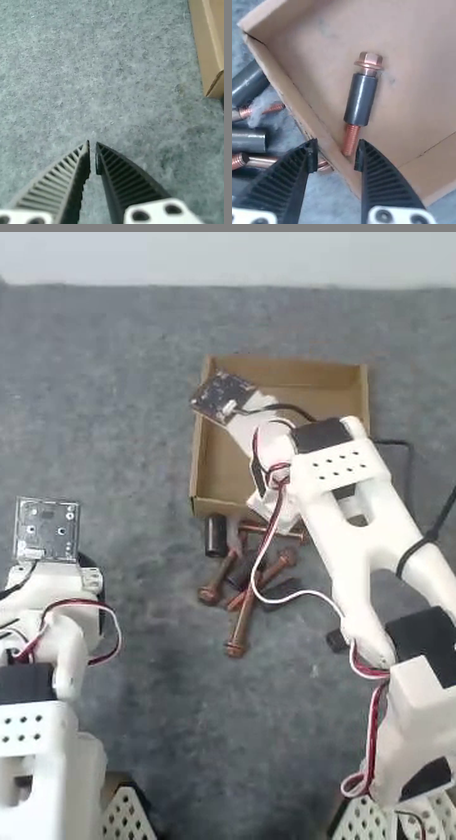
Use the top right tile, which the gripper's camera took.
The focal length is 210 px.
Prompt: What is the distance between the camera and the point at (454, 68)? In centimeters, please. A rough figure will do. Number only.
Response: 18

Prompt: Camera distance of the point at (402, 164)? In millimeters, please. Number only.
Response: 193

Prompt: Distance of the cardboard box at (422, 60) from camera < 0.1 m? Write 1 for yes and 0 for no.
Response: 0

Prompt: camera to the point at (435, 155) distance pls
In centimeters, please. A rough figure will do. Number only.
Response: 19

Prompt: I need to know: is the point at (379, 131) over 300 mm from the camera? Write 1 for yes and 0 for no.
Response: 0

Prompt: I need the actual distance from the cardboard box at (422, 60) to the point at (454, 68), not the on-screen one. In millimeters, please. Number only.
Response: 29

